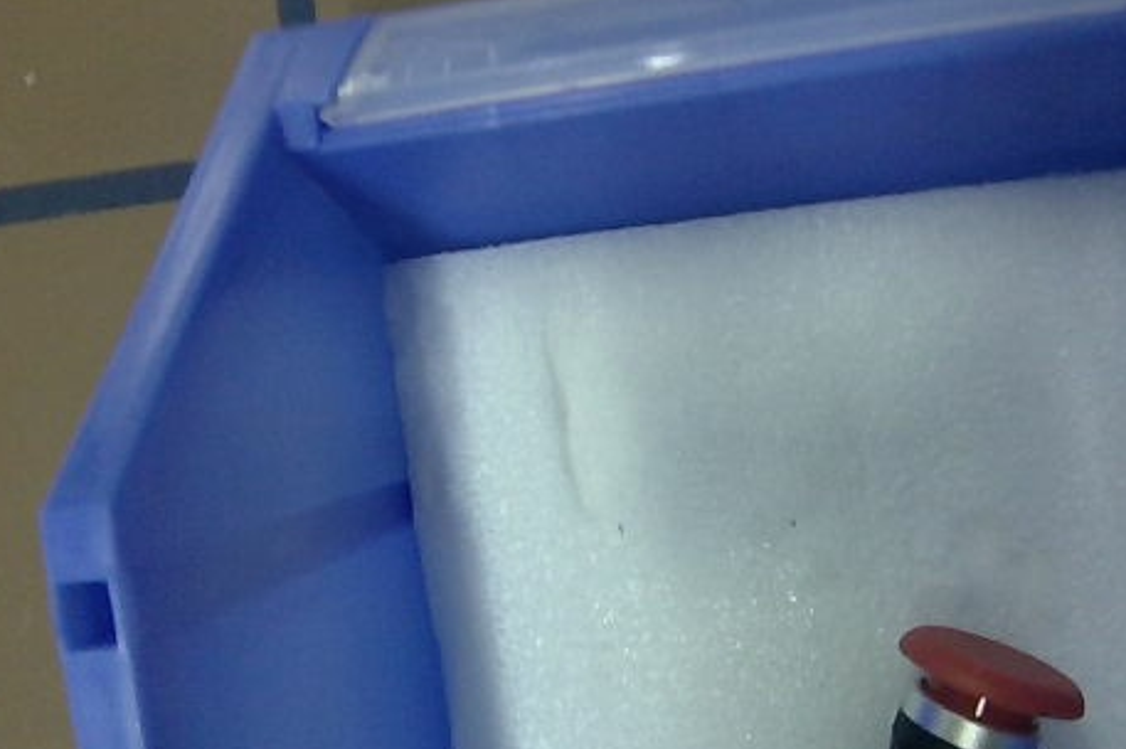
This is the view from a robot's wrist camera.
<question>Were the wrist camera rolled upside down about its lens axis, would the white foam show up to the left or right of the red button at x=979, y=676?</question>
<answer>right</answer>
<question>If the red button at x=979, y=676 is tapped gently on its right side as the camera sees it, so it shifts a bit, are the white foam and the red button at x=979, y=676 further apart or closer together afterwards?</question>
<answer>closer together</answer>
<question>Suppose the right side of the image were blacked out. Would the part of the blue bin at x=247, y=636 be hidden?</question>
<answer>no</answer>
